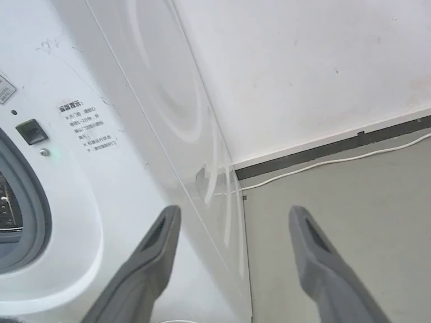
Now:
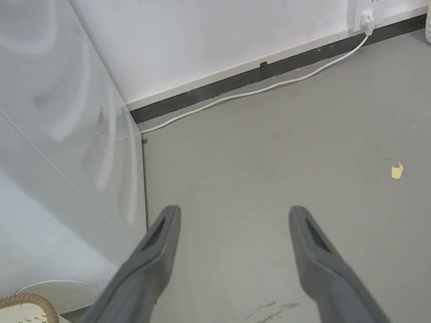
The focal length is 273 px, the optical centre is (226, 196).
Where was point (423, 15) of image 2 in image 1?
out of view
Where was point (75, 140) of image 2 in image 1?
[213, 205]
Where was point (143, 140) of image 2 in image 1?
[244, 196]
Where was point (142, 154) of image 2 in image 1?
[243, 209]
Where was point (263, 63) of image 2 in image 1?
[361, 132]
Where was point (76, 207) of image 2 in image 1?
[216, 263]
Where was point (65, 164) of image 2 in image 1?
[211, 226]
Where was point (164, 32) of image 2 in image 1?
[274, 108]
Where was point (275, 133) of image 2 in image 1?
[374, 200]
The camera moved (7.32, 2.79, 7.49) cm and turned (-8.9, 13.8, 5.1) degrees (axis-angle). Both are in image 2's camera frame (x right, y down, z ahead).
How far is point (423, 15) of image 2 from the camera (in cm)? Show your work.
Match in image 1: out of view, so can't triangulate
Depth by eye: about 78.2 cm
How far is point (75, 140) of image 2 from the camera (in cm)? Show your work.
Match in image 1: (213, 205)
Lens distortion: small
Corrected for the turn = (213, 205) rotated by (8.9, -13.8, -5.1) degrees = (144, 166)
Disparity in x = 144 - 75 = 69 px
Pixels from centre = 144 - 226 = -82 px
Depth = (focal length * move right - pixels from centre * move ahead) / disparity = (273 * 7.32 - (-82) * 7.49) / 69 = (1998.36 - (-614.18)) / 69 = 2612.54 / 69 = 37.9 cm
